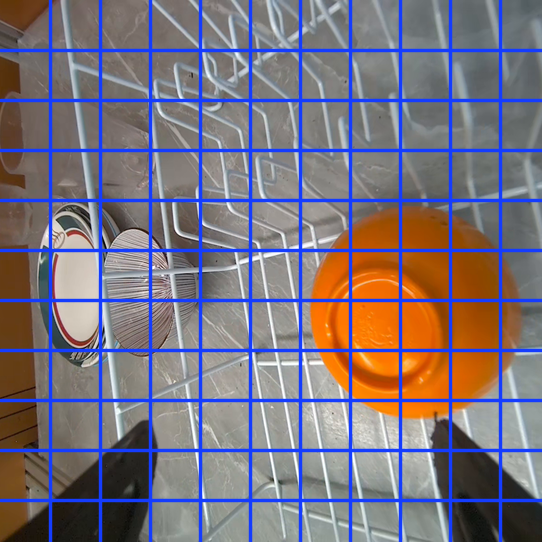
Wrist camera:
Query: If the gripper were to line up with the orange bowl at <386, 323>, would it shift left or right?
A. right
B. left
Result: A.
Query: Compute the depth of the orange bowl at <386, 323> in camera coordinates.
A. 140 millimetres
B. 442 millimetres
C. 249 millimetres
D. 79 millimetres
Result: A.
